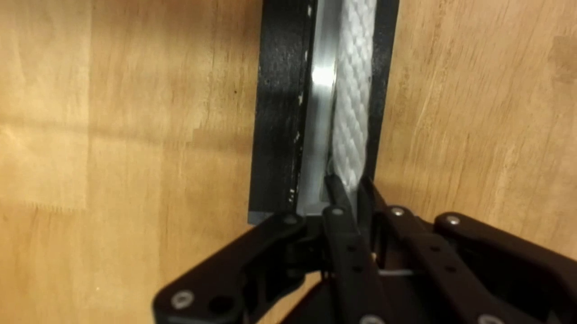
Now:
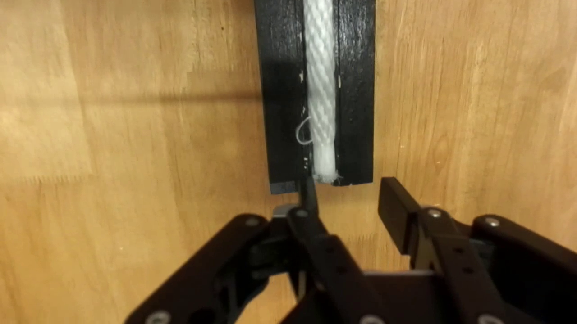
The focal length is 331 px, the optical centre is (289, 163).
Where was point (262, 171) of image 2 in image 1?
hidden
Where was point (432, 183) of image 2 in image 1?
hidden
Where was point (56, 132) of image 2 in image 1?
[60, 164]
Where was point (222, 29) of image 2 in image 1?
[234, 92]
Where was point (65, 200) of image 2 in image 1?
[55, 230]
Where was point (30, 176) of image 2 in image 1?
[29, 201]
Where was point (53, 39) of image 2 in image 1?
[77, 79]
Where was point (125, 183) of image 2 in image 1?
[114, 225]
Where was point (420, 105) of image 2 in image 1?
[434, 201]
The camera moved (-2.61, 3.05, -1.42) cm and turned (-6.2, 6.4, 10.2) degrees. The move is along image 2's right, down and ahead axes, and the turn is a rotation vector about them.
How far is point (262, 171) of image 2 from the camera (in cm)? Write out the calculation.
In image 1: hidden, so can't triangulate
Estimated depth ≈ 26.6 cm
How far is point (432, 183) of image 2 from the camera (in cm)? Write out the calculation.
In image 1: hidden, so can't triangulate
Estimated depth ≈ 28.6 cm
